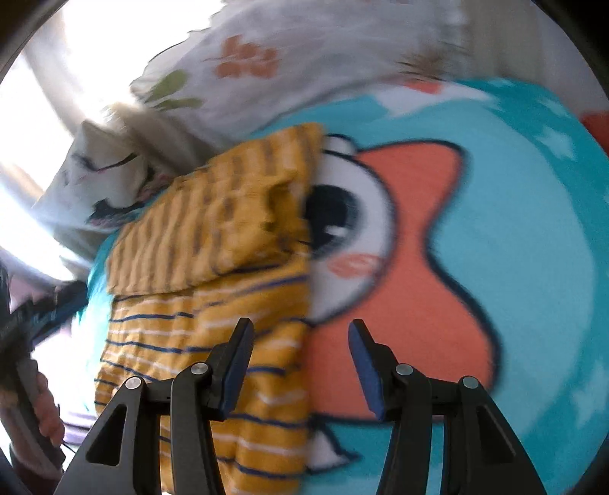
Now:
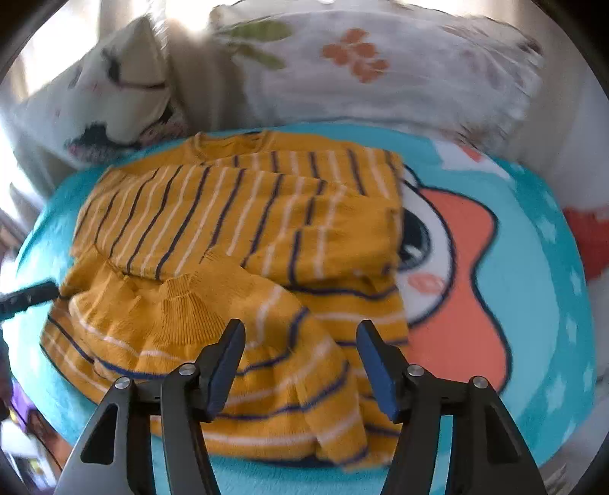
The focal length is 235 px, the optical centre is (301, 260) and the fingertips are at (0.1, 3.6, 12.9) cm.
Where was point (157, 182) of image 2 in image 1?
[144, 223]
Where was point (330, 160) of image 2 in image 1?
[248, 156]
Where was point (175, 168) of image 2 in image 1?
[154, 210]
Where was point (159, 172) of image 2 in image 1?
[147, 216]
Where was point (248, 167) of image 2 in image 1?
[191, 188]
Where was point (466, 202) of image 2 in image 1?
[417, 146]
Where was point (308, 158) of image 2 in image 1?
[232, 162]
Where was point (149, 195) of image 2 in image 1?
[141, 234]
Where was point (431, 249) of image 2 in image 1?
[361, 222]
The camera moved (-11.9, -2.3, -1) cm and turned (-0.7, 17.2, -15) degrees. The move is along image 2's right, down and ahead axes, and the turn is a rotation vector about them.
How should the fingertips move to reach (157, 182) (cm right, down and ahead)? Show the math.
Match in image 1: (144, 223)
Lens distortion: too large to triangulate
Depth by eye ≈ 22.1 cm
Right of the camera ≈ -16.5 cm
Down from the camera ≈ -8.9 cm
From the fingertips = (right, down, depth) − fingertips = (-16.5, -8.9, 22.1) − (0.1, 3.6, 12.9) = (-16.6, -12.5, 9.2) cm
If I closed now, would that point be between the fingertips? no
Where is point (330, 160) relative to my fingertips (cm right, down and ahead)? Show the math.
Match in image 1: (248, 156)
Lens distortion: small
With the camera's turn undone = (248, 156) rotated by (0.7, -17.2, 15) degrees = (201, 120)
Parallax in x = 201 − 330 = -129 px
Pixels from centre = 201 − 301 = -100 px
Depth = (focal length × move right − pixels from centre × move ahead) / parallax = (235 × (-11.9) − (-100) × (-1)) / (-129) = (-2796.5 − 100) / (-129) = -2896.5 / (-129) = 22.5 cm
Right of the camera ≈ 3.0 cm
Down from the camera ≈ -10.3 cm
From the fingertips = (right, down, depth) − fingertips = (3.0, -10.3, 22.5) − (0.1, 3.6, 12.9) = (2.9, -13.9, 9.6) cm
If I closed now, would that point be between the fingertips? no
